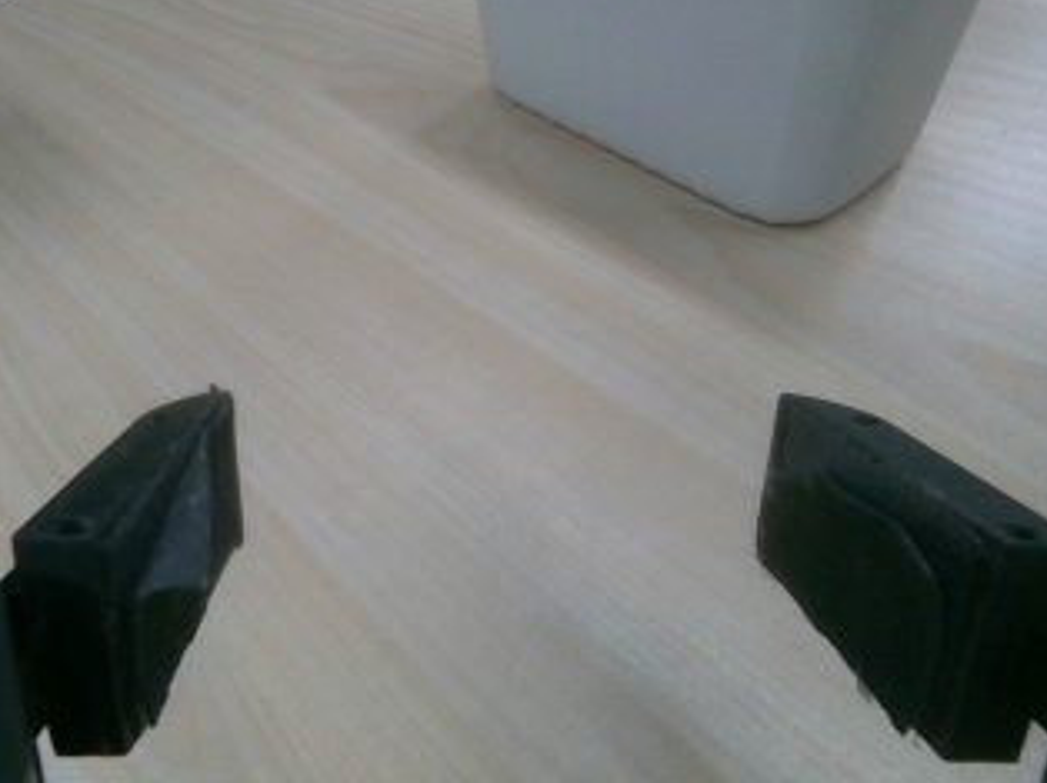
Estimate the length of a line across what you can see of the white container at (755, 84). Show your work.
Real size ~ 12.2 cm
Opposite edges: (525, 103), (931, 103)
Size in the image = 931 - 525 = 406 px
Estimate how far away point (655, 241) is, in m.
0.217
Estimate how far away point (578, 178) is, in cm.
24.0
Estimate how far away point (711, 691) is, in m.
0.142
